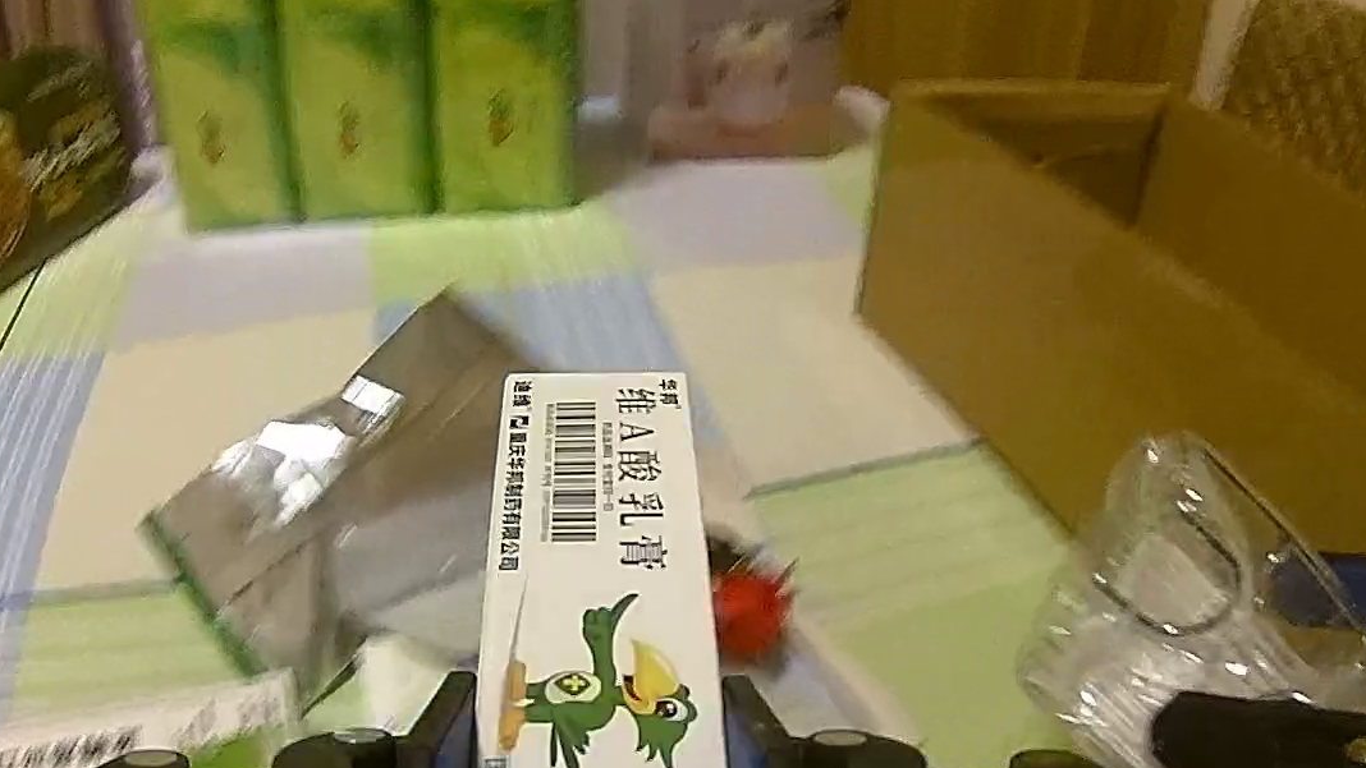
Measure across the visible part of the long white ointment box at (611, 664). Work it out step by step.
Actual size ≈ 3.7 cm
Edge pixels: (477, 664), (719, 664)
Size in pixels = 719 - 477 = 242 px
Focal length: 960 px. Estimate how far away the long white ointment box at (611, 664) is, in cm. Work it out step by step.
Depth = focal length · actual size / size in pixels = 960 · 3.7 / 242 = 14.7 cm
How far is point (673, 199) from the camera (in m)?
0.575
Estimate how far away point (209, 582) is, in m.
0.287
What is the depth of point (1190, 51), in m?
0.838
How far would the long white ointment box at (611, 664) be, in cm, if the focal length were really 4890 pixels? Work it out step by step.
Depth = focal length · actual size / size in pixels = 4890 · 3.7 / 242 = 74.8 cm
